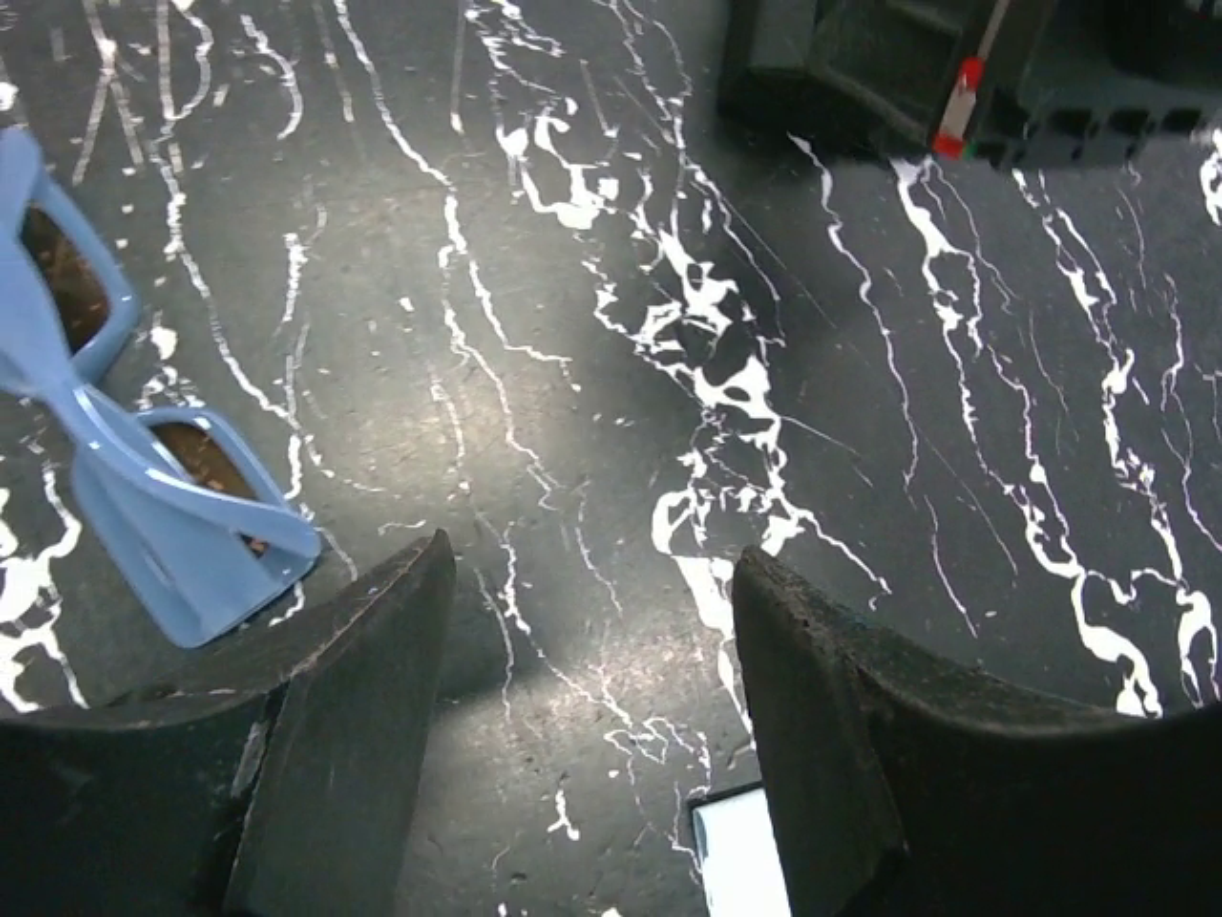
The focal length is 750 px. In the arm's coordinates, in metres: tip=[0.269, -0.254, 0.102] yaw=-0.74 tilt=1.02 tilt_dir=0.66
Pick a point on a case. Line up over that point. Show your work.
Case: pixel (820, 67)
Where the gripper would land: (518, 558)
Gap right in the picture ~ 0.080 m
Gap up in the picture ~ 0.146 m
Picture right, in the arm's axes = (cos(yaw), sin(yaw)) = (cos(-0.74), sin(-0.74)) = (0.738, -0.674)
Picture up, in the arm's axes = (-sin(yaw), cos(yaw)) = (0.674, 0.738)
Move = gap right * picture right + gap up * picture up = 0.080 * (0.738, -0.674) + 0.146 * (0.674, 0.738) = (0.157, 0.054) m
Target = tip + move = (0.269, -0.254) + (0.157, 0.054) = (0.426, -0.200) m
Length of the move = sqrt(0.157**2 + 0.054**2) = 0.166 m
Lined up before the move (within 0.02 m)? 0.166 >= 0.02, so no
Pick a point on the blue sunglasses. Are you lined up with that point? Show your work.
Blue sunglasses: pixel (142, 488)
Where the gripper would land: (518, 558)
Gap right in the picture ~ -0.099 m
Gap up in the picture ~ 0.017 m
Picture right, in the arm's axes = (cos(yaw), sin(yaw)) = (cos(-0.74), sin(-0.74)) = (0.738, -0.674)
Picture up, in the arm's axes = (-sin(yaw), cos(yaw)) = (0.674, 0.738)
Move = gap right * picture right + gap up * picture up = -0.099 * (0.738, -0.674) + 0.017 * (0.674, 0.738) = (-0.062, 0.079) m
Target = tip + move = (0.269, -0.254) + (-0.062, 0.079) = (0.207, -0.175) m
Length of the move = sqrt((-0.062)**2 + 0.079**2) = 0.100 m
Lined up (within 0.02 m)? 0.100 >= 0.02, so no
